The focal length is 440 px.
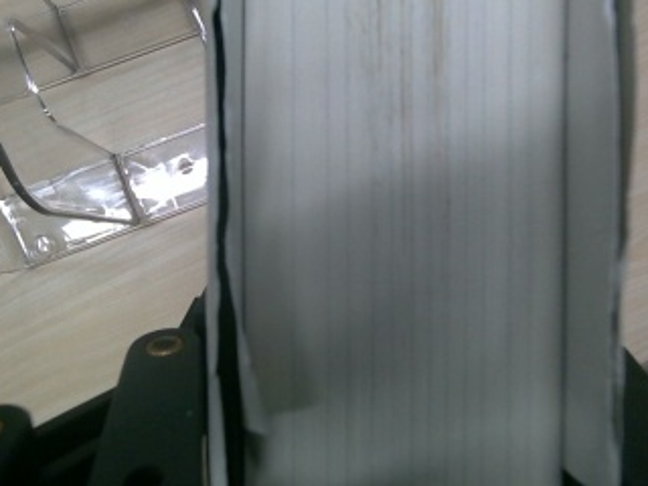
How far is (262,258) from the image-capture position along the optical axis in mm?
63

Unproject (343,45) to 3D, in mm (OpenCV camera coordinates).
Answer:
(3, -28, 61)

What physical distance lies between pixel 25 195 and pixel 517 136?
15.8 cm

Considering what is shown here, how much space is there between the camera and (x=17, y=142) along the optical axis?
257 millimetres

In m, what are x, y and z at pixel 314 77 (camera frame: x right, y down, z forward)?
(-0.001, -0.023, 0.061)

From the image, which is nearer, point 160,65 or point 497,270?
point 497,270

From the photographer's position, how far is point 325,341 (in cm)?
6.3

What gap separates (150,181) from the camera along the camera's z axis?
26.8cm

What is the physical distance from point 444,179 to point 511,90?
0.051 ft

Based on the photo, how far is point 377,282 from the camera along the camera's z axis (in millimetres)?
63

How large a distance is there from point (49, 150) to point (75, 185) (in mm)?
26

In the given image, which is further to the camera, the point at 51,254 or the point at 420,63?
the point at 51,254

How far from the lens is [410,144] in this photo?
6.2cm

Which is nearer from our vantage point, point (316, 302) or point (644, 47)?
point (316, 302)

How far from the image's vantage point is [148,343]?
7.5 centimetres

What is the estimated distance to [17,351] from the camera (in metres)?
0.26

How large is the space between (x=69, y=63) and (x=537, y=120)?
10.74 inches
